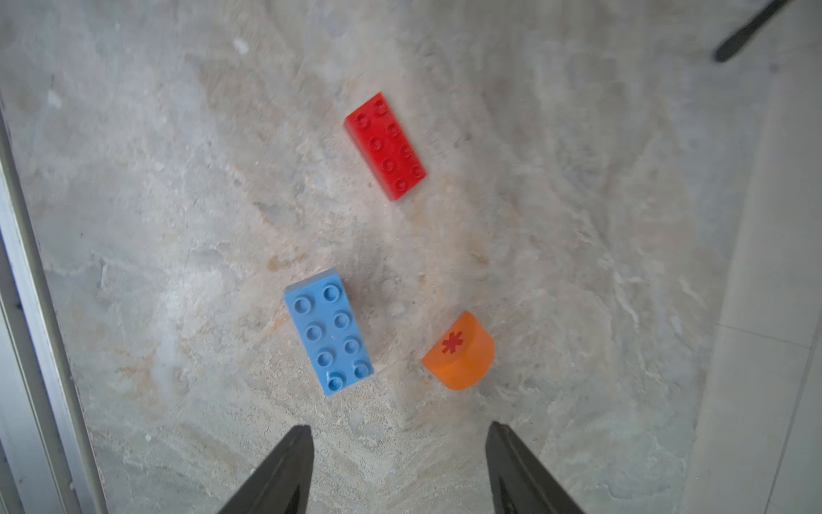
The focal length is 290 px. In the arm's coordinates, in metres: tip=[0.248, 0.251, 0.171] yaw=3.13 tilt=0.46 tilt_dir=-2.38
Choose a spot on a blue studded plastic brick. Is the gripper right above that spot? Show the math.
Blue studded plastic brick: at (318, 304)
Where the gripper would land: (355, 344)
Gap right in the picture ≈ -0.020 m
Gap up in the picture ≈ 0.024 m
Picture right, in the arm's axes = (cos(yaw), sin(yaw)) = (cos(3.13), sin(3.13)) = (-1.000, 0.012)
Picture up, in the arm's axes = (-sin(yaw), cos(yaw)) = (-0.012, -1.000)
Move = gap right · picture right + gap up · picture up = -0.020 · (-1.000, 0.012) + 0.024 · (-0.012, -1.000) = (0.020, -0.024) m
New position = tip + move = (0.248, 0.251) + (0.020, -0.024) = (0.268, 0.227) m
Distance to move = √(0.020² + (-0.024)²) = 0.031 m
Lined up (within 0.02 m)? 0.031 ≥ 0.02, so no
